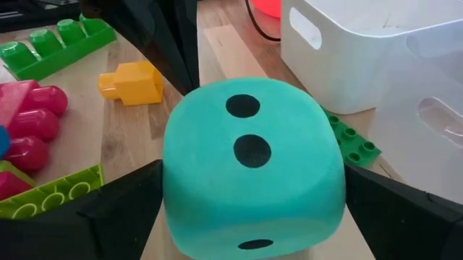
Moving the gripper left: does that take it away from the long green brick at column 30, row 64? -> No.
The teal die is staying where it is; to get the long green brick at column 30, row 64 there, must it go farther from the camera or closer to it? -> Closer.
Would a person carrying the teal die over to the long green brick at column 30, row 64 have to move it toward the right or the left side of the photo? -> Left.
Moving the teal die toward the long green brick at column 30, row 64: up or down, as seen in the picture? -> Up.
